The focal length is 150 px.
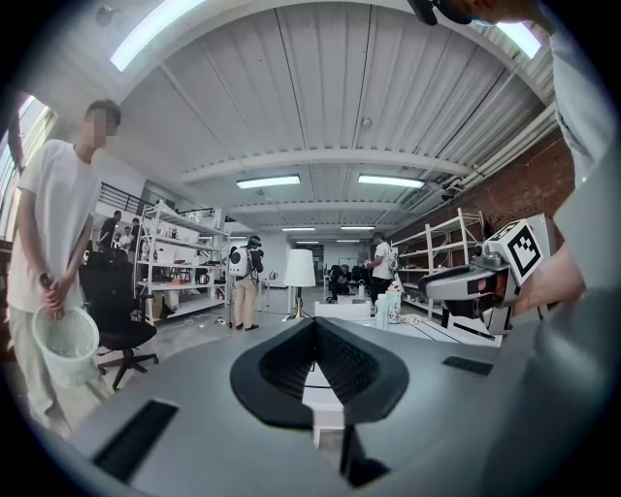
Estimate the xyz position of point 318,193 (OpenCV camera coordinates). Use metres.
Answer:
(0.161, -1.342, 3.593)

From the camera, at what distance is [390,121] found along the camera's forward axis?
144.0 cm

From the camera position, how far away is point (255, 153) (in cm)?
213.3

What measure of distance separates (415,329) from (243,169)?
293.9cm

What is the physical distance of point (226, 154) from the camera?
2065 millimetres

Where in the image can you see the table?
[389,329]

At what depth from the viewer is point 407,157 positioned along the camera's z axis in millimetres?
1936

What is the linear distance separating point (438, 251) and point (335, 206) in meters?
2.816

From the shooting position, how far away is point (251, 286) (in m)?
2.177

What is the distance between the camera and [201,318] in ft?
7.436

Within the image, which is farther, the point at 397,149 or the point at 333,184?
the point at 333,184

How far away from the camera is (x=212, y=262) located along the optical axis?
9.786 ft

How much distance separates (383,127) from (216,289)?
16.015 ft

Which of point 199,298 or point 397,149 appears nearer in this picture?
point 397,149

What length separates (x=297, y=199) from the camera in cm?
392.6

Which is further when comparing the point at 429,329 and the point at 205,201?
the point at 205,201

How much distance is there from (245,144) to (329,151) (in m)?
1.314

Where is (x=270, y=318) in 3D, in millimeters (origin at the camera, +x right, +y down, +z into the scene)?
(-868, 1496, 2780)
